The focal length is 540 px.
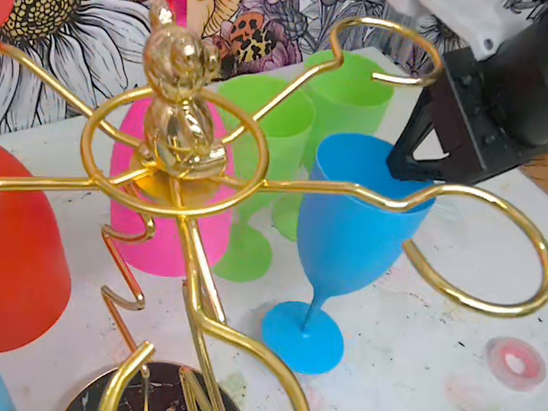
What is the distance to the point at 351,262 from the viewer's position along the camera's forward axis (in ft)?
1.30

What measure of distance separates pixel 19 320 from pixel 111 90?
0.47m

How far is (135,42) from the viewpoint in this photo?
68.7 cm

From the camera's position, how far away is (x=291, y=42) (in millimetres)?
844

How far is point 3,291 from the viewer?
273mm

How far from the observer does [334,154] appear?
0.43 m

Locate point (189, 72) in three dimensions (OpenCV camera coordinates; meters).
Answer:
(-0.027, -0.037, 0.172)

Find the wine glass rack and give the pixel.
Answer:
[179,99]

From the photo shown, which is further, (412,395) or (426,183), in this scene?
(412,395)

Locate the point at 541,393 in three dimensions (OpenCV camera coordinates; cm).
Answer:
(25.0, 16.8, 51.2)

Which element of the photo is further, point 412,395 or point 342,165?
point 412,395

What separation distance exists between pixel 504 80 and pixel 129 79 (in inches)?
20.32

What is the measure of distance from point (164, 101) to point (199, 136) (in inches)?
0.59

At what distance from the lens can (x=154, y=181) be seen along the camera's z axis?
194 millimetres

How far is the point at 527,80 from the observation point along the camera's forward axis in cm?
29.6

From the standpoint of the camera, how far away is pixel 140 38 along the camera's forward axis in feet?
2.26

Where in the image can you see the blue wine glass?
(358,223)

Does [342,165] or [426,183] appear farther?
[342,165]
